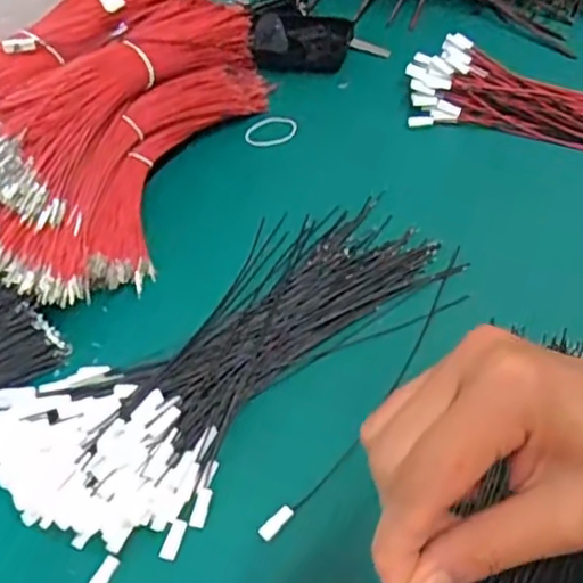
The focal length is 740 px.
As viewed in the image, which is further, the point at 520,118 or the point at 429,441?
the point at 520,118

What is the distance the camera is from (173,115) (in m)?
0.553

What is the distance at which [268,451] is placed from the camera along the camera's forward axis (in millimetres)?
431

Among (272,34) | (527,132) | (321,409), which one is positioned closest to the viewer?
(321,409)

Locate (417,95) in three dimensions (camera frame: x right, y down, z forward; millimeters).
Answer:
(101, -158, 578)

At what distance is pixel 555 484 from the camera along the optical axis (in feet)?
0.748

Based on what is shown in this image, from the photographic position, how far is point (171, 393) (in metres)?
0.445

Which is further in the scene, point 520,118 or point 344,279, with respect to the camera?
point 520,118

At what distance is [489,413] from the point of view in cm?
22.5

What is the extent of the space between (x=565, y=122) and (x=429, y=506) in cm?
41.9

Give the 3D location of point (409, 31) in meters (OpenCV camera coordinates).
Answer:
(0.109, -0.243, 0.667)

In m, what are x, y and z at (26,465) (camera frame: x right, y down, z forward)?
(-0.140, 0.092, 0.430)

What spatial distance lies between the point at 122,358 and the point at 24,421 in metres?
0.076

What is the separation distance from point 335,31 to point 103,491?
0.421 meters

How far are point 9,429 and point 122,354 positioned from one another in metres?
0.084

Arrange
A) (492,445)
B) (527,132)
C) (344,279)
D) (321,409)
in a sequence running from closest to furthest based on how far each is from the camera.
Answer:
1. (492,445)
2. (321,409)
3. (344,279)
4. (527,132)

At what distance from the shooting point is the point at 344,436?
0.433 m

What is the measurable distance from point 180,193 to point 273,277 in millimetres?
110

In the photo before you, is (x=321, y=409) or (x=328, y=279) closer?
(x=321, y=409)

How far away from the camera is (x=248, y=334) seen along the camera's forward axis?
47.2 cm

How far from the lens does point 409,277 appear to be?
1.604 feet

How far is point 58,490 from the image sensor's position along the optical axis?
421mm

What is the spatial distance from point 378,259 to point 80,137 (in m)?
0.207
